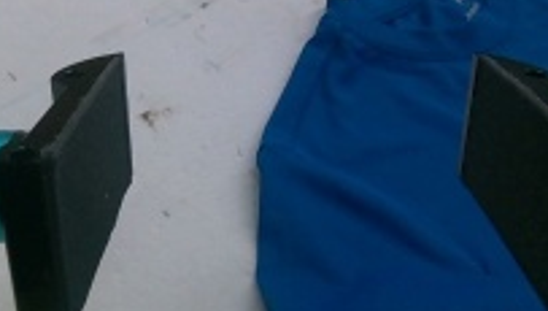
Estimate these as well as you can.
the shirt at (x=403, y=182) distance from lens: 0.23 meters
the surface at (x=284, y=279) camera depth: 0.20 meters
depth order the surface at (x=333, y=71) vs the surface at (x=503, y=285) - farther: The surface at (x=333, y=71)
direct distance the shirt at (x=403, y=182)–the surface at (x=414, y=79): 0.06 meters
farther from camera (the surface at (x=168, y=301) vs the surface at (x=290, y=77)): The surface at (x=290, y=77)
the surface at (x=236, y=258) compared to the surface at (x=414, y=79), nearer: The surface at (x=236, y=258)
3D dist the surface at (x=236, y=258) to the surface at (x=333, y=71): 0.10 meters
